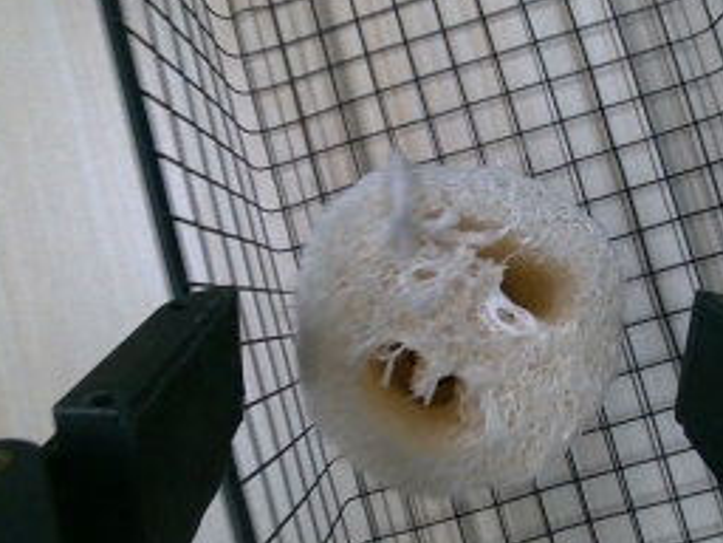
**Question:** From the viewpoint of this shot, is pixel <379, 281> under 22cm away? Return JSON.
**Answer:** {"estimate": true}

**Question:** How far does the camera sit from the basket floor at <710, 151>? (Unit: centimetres) Return JSON.
**Answer:** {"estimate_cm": 17.9}

**Question:** Can you tell if pixel <625, 55> is more than 30cm away from the camera? Return JSON.
**Answer:** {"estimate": false}

**Question:** What distance separates pixel <320, 207> from the camera? (Unit: centimetres) Return JSON.
**Answer:** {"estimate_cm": 19.6}

**Question:** Depth reading at pixel <388, 60>? (Unit: centimetres) Return JSON.
**Answer:** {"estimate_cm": 19.5}

**Question:** Guess how far pixel <49, 287> is from the lens. (Unit: centimetres) Return JSON.
**Answer:** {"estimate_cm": 20.7}

**Question:** what is distance of pixel <295, 476> to the camera
(Unit: centimetres) Return JSON.
**Answer:** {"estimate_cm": 19.3}

**Question:** How much distance lies between the basket floor at <710, 151> and pixel <320, 207>, point to point? (Unit: centimetres) Return JSON.
**Answer:** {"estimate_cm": 12.0}

